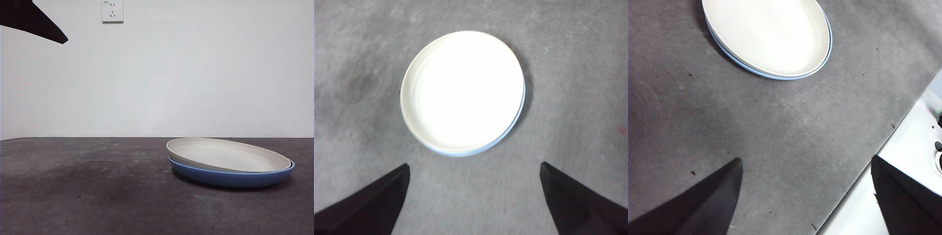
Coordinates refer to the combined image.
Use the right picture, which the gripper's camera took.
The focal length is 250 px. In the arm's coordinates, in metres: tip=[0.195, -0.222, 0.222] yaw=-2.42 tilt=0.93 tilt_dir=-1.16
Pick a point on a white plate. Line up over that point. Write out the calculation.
White plate: at (765, 21)
Where the gripper would land: (742, 208)
Error right in the picture ≈ -0.001 m
Error up in the picture ≈ 0.273 m
Picture right, in the arm's axes = (cos(yaw), sin(yaw)) = (cos(-2.42), sin(-2.42)) = (-0.751, -0.661)
Picture up, in the arm's axes = (-sin(yaw), cos(yaw)) = (0.661, -0.751)
Move = error right · picture right + error up · picture up = -0.001 · (-0.751, -0.661) + 0.273 · (0.661, -0.751) = (0.181, -0.204) m
Target = tip + move = (0.195, -0.222) + (0.181, -0.204) = (0.376, -0.426) m
Distance to move = √(0.181² + (-0.204)²) = 0.273 m
Already lined up (within 0.02 m)? 0.273 ≥ 0.02, so no
